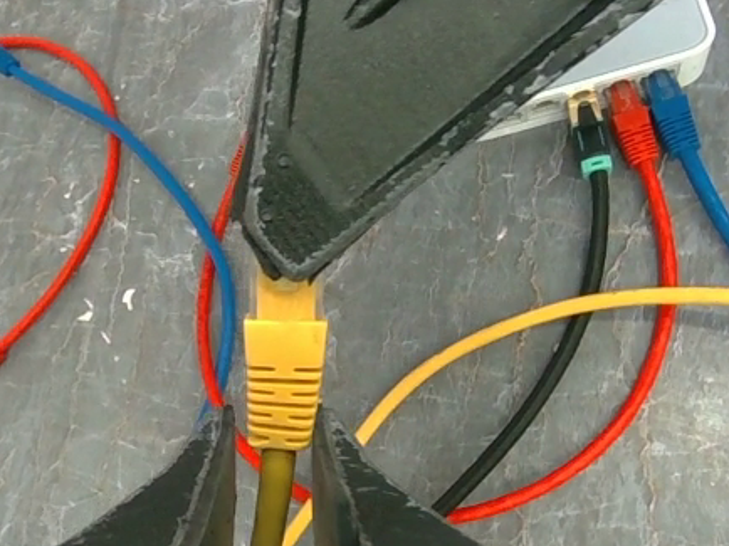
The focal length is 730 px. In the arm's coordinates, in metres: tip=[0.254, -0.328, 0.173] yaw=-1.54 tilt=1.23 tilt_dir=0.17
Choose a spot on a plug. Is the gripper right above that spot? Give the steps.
Plug: pixel (286, 368)
Going straight down, the gripper lands at: (423, 498)
Gap right in the image ~ 0.015 m (measured parallel to the ground, though from here the point appears left of the landing spot)
Gap up in the image ~ 0.003 m
Image right, in the arm's axes = (cos(yaw), sin(yaw)) = (cos(-1.54), sin(-1.54)) = (0.031, -1.000)
Image up, in the arm's axes = (-sin(yaw), cos(yaw)) = (1.000, 0.031)
Move = gap right * image right + gap up * image up = 0.015 * (0.031, -1.000) + 0.003 * (1.000, 0.031) = (0.003, -0.015) m
Target = tip + move = (0.254, -0.328) + (0.003, -0.015) = (0.257, -0.343) m
Distance to move = sqrt(0.003**2 + (-0.015)**2) = 0.015 m
Lined up (within 0.02 m)? 0.015 < 0.02, so yes
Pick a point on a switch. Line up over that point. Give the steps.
Switch: pixel (669, 49)
Going straight down, the gripper lands at: (423, 498)
Gap right in the image ~ 0.111 m
Gap up in the image ~ 0.165 m
Image right, in the arm's axes = (cos(yaw), sin(yaw)) = (cos(-1.54), sin(-1.54)) = (0.031, -1.000)
Image up, in the arm's axes = (-sin(yaw), cos(yaw)) = (1.000, 0.031)
Move = gap right * image right + gap up * image up = 0.111 * (0.031, -1.000) + 0.165 * (1.000, 0.031) = (0.168, -0.106) m
Target = tip + move = (0.254, -0.328) + (0.168, -0.106) = (0.422, -0.434) m
Distance to move = sqrt(0.168**2 + (-0.106)**2) = 0.199 m
Lined up before the move (within 0.02 m)? 0.199 >= 0.02, so no
